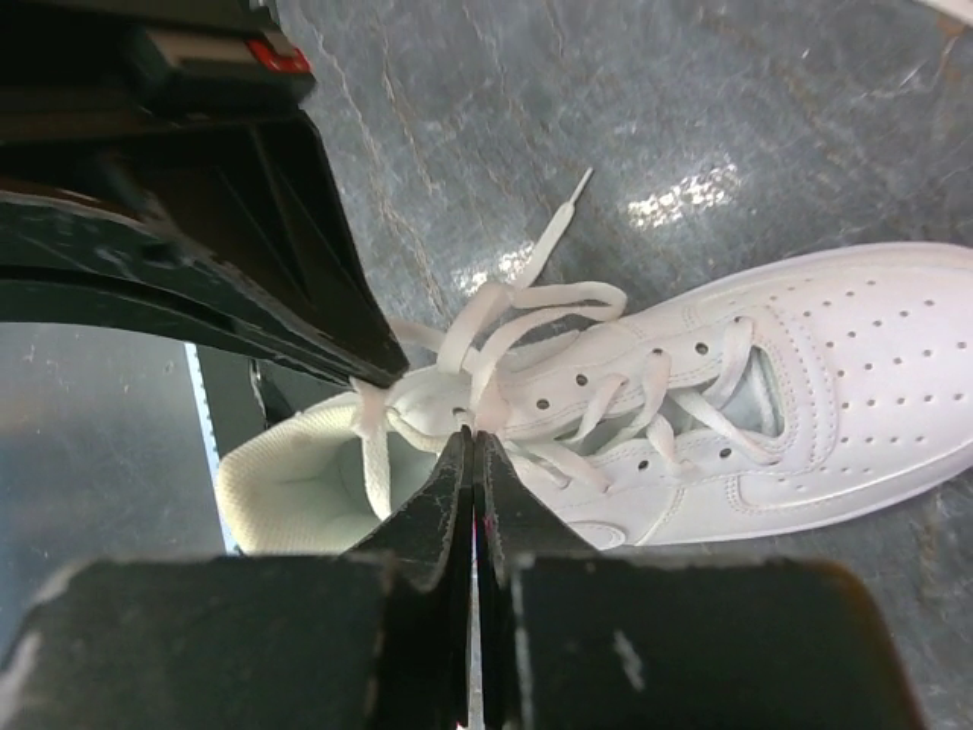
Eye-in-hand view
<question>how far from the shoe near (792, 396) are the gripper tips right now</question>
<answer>9.8 cm</answer>
